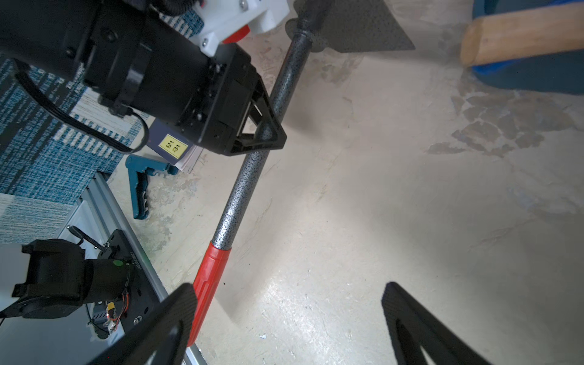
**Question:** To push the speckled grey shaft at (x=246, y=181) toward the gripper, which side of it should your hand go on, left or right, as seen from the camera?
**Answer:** Left.

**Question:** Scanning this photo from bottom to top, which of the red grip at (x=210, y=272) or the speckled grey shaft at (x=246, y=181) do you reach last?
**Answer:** The speckled grey shaft.

